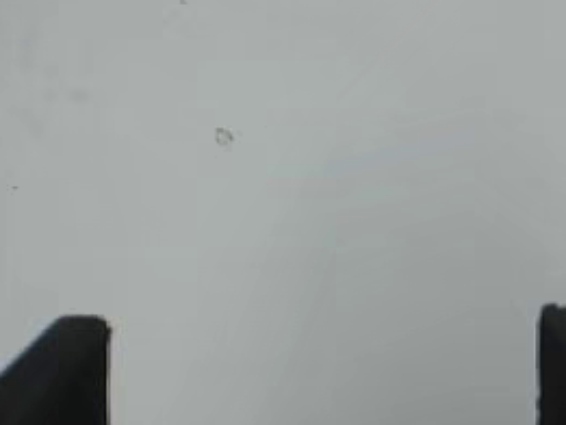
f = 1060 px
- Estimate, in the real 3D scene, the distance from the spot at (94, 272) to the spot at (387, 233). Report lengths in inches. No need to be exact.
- 4 in
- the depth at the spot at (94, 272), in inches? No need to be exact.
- 15 in
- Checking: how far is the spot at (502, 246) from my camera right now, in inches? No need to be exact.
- 15 in
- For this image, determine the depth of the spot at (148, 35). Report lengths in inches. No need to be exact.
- 17 in
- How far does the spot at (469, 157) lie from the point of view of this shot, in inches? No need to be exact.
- 16 in
